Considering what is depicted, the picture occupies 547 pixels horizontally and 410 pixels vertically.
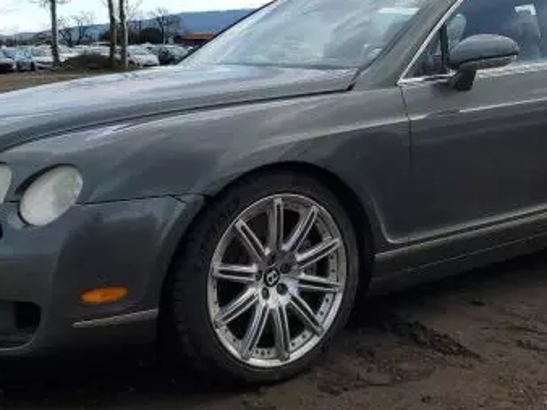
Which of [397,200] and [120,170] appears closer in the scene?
[120,170]

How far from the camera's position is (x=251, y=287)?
3527 millimetres

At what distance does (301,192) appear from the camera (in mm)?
3606

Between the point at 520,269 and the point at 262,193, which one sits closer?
the point at 262,193

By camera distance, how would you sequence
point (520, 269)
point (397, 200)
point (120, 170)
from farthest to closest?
point (520, 269) → point (397, 200) → point (120, 170)

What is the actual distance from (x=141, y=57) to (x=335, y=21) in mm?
49104

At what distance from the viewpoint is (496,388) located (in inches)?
139

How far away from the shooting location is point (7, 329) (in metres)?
3.23

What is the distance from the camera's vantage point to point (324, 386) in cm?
358

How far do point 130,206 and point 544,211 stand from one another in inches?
85.3

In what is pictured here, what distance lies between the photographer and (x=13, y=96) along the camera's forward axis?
412cm

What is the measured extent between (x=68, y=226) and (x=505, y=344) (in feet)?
6.28

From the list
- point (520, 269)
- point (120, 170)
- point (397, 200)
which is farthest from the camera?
point (520, 269)

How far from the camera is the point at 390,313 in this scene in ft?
14.5

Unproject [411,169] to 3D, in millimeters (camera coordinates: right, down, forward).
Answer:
(563, -145, 3925)

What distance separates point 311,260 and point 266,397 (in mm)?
544

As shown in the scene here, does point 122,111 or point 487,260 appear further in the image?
point 487,260

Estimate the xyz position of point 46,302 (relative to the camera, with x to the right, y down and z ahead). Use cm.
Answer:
(-73, 31, 314)

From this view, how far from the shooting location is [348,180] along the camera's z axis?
373 cm

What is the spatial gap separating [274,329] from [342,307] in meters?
0.32

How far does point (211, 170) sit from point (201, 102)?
367mm

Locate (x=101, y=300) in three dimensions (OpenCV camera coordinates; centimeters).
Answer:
(-56, 31, 320)

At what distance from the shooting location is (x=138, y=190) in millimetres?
3236
